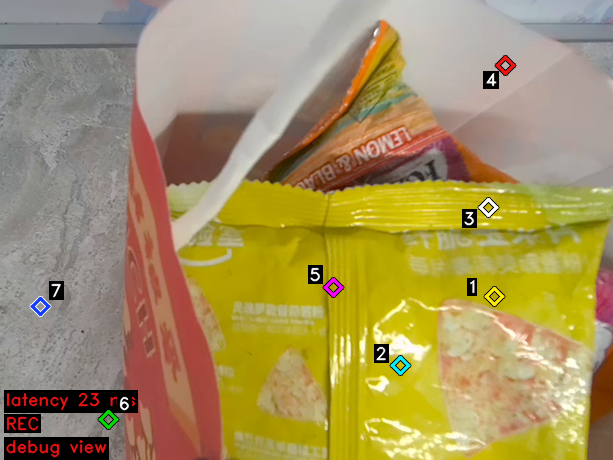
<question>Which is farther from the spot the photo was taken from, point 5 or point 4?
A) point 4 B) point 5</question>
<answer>A)</answer>
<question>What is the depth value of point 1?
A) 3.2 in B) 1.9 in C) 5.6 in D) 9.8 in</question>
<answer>C)</answer>
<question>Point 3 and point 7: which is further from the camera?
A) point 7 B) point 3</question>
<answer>A)</answer>
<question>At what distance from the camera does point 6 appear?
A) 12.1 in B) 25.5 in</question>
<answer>A)</answer>
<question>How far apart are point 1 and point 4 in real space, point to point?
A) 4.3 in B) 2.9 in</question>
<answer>B)</answer>
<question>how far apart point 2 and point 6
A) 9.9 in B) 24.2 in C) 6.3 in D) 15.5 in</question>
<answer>A)</answer>
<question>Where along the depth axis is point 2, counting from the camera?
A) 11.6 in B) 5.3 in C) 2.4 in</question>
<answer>B)</answer>
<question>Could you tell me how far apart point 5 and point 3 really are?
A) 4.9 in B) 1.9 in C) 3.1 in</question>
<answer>B)</answer>
